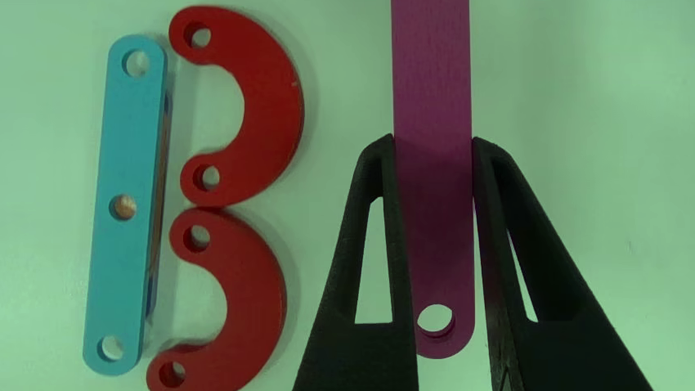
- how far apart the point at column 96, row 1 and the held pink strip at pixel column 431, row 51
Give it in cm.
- ~15.0 cm
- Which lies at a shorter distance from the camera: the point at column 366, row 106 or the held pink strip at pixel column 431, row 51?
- the held pink strip at pixel column 431, row 51
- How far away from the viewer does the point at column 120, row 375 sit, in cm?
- ~21.0 cm
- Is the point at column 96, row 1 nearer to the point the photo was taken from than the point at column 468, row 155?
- no
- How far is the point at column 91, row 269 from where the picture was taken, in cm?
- ~19.6 cm
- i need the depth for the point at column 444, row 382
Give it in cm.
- ~19.7 cm
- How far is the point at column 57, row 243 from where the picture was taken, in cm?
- ~21.2 cm
